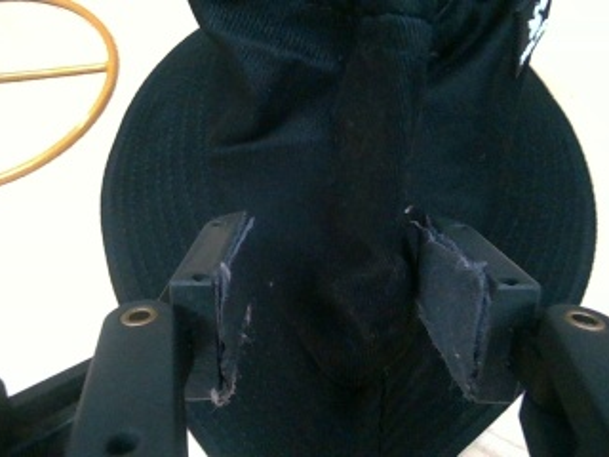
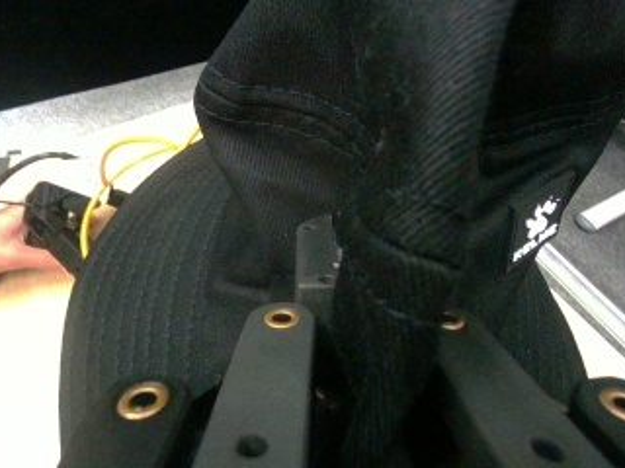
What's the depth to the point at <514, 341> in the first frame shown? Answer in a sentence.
The point at <514, 341> in the first frame shown has a depth from the camera of 2.9 inches.
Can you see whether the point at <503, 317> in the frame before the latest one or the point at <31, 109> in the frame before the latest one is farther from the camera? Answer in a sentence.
From the camera's viewpoint, the farther of the point at <503, 317> in the frame before the latest one and the point at <31, 109> in the frame before the latest one is the point at <31, 109> in the frame before the latest one.
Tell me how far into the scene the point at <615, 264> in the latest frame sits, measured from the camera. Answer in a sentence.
The point at <615, 264> in the latest frame lies at roughly 53.2 inches from the camera.
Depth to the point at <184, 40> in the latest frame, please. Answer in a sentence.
The photo places the point at <184, 40> in the latest frame at a depth of 57.6 inches.
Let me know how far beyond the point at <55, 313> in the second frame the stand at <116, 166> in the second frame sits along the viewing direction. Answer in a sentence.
The extra depth of the stand at <116, 166> in the second frame over the point at <55, 313> in the second frame is 5.5 inches.
